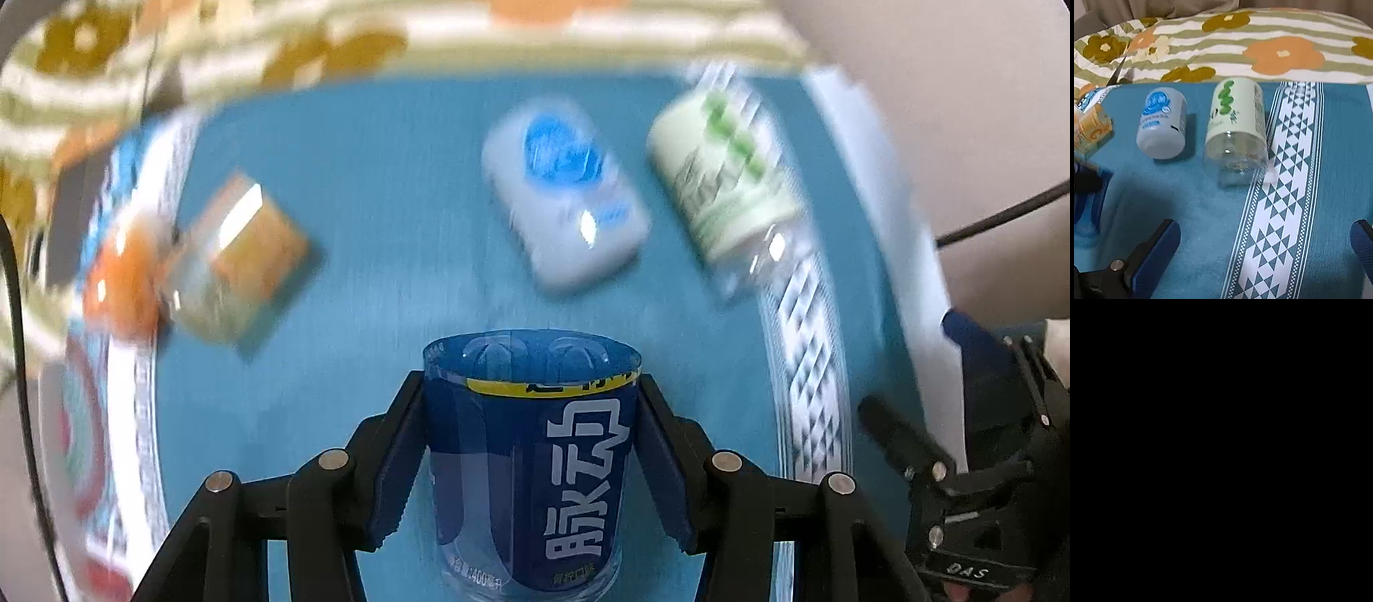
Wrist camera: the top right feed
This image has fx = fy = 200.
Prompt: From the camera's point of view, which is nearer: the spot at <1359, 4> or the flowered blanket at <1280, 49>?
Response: flowered blanket at <1280, 49>

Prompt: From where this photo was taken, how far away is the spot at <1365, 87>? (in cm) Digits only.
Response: 24.8

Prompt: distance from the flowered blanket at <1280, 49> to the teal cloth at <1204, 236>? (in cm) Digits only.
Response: 68.7

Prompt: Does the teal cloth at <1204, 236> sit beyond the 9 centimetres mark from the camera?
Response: Yes

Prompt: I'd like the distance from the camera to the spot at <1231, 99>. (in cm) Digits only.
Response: 19.9

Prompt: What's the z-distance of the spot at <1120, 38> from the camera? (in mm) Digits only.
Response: 1123

